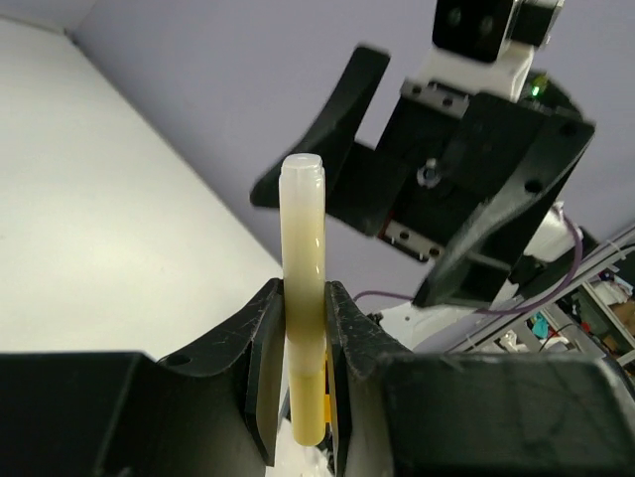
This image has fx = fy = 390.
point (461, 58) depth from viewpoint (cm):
22.4
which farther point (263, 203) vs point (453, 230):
point (453, 230)
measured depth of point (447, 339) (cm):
85.9
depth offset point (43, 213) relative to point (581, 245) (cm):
-6.3
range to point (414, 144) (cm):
23.6
